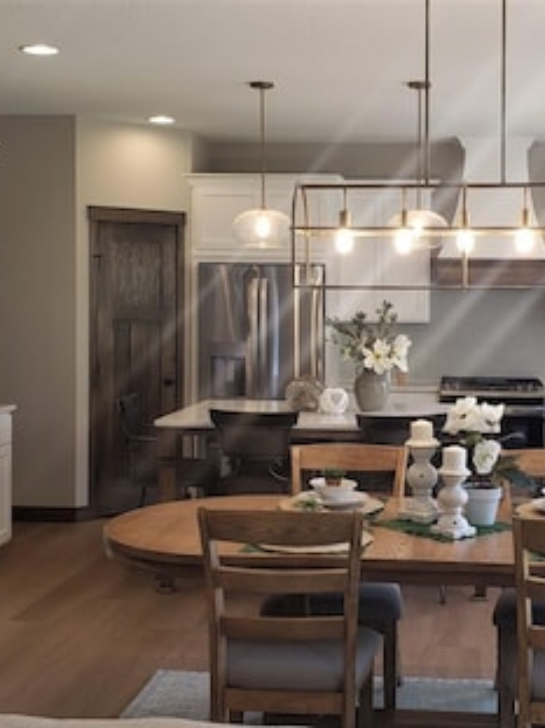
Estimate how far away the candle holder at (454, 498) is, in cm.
350.4
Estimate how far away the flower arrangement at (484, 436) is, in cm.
352.9
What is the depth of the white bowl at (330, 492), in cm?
367.8
